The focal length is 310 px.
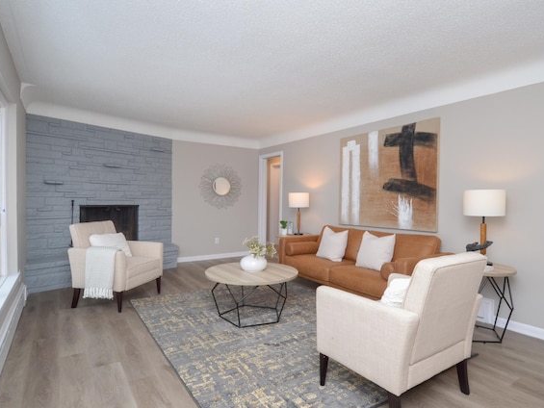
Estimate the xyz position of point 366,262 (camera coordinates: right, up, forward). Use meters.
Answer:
(1.08, -0.67, 3.53)

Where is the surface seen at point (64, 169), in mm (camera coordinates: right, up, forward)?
(-2889, 477, 4509)

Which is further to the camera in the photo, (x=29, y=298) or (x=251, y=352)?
(x=29, y=298)

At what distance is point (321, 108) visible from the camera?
415 centimetres

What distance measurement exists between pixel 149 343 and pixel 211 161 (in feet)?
12.8

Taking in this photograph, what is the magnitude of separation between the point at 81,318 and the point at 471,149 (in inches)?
166

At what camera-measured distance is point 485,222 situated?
9.84ft

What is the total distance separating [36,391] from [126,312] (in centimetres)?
133

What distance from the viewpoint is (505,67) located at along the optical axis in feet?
9.13

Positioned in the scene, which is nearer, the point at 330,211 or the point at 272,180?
the point at 330,211

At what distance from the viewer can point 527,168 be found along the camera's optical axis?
9.01 feet

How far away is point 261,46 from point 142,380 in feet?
8.42

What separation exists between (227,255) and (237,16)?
15.3 ft

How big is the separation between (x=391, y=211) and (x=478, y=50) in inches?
76.0

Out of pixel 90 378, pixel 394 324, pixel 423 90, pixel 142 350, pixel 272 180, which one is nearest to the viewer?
pixel 394 324

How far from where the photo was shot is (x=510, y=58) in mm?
2605

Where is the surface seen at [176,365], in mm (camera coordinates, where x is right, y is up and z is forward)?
(-660, -1124, 2218)

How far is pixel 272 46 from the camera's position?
2.53 m

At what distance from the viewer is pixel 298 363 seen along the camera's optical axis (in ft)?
7.32

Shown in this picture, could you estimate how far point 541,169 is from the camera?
2.66 m

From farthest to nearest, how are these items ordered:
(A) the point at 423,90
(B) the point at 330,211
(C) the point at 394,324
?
(B) the point at 330,211 → (A) the point at 423,90 → (C) the point at 394,324

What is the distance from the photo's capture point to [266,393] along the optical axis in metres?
1.89

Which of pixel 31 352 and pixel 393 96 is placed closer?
pixel 31 352
